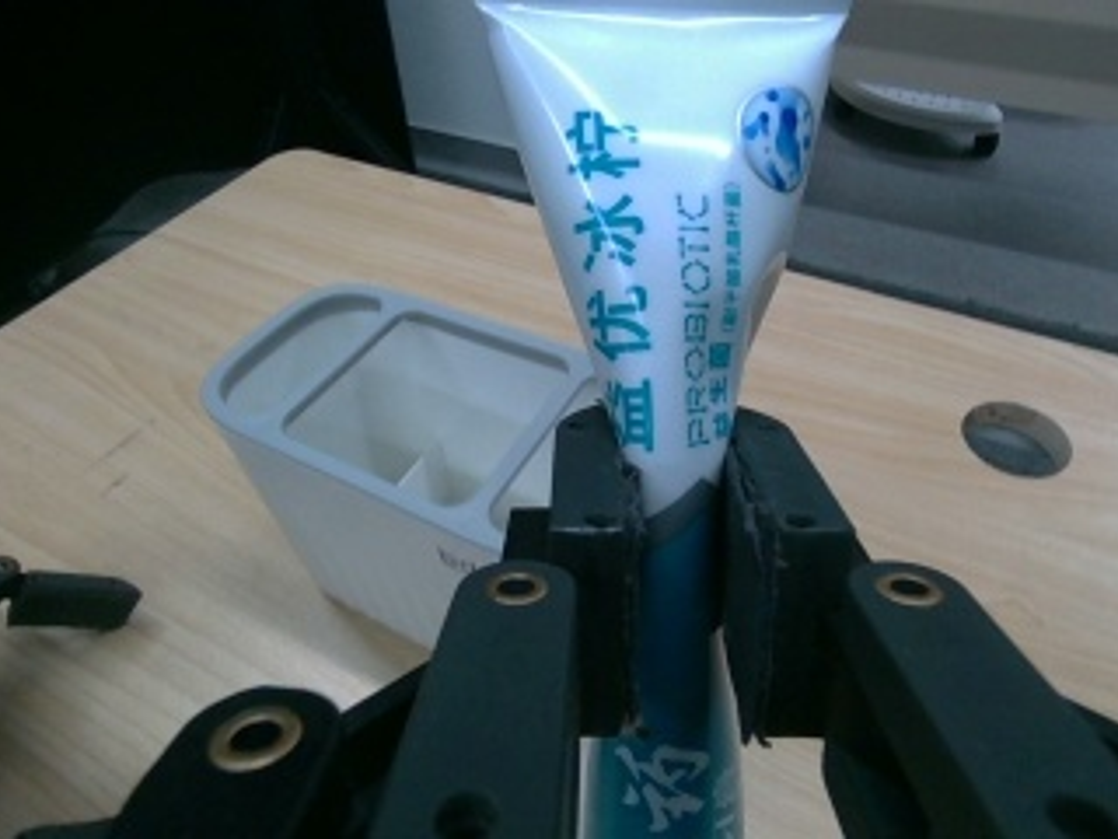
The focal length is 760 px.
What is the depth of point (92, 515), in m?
0.35
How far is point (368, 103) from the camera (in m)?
1.59
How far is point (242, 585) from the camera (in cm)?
32.6
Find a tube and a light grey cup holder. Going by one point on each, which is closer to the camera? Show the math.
Tube: pixel (665, 92), depth ≈ 7.5 cm
Light grey cup holder: pixel (386, 403), depth ≈ 28.0 cm
Comparison: 7.5 < 28.0
Closer: tube
